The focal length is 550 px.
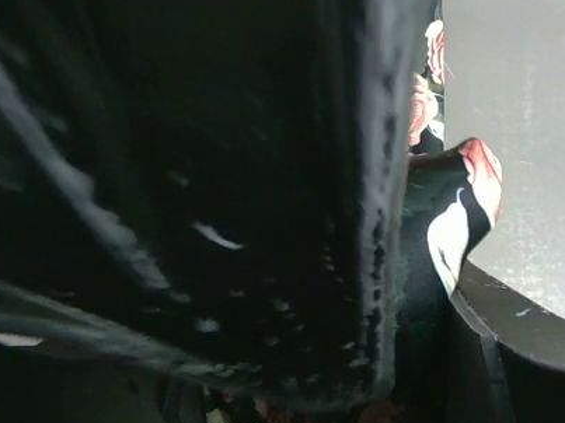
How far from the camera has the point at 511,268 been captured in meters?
0.145

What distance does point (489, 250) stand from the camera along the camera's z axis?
146mm

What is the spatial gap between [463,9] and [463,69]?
0.057 feet

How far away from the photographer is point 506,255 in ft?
0.477

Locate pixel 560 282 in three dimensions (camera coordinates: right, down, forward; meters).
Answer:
(0.075, 0.019, 0.145)

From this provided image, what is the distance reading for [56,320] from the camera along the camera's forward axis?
5.3 cm

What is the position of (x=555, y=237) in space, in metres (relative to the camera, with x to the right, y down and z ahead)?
(0.075, 0.007, 0.145)

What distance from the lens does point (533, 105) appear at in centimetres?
14.5

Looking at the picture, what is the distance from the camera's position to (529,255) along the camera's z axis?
145 millimetres

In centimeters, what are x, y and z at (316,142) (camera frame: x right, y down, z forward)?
(0.3, -0.6, 4.7)

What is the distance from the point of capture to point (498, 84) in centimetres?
14.5

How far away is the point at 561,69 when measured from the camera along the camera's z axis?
0.144 meters

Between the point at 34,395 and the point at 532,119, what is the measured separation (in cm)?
14.3

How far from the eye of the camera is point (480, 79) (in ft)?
0.478
